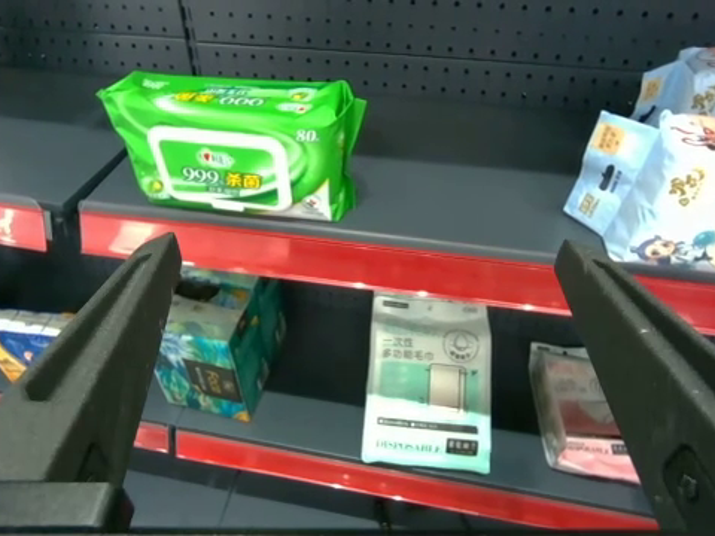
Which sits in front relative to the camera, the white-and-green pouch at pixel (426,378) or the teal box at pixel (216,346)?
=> teal box
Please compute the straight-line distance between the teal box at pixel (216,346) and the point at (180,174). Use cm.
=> 26.7
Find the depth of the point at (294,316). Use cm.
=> 86.6
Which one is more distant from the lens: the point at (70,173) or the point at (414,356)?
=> point at (414,356)
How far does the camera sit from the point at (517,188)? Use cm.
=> 47.9
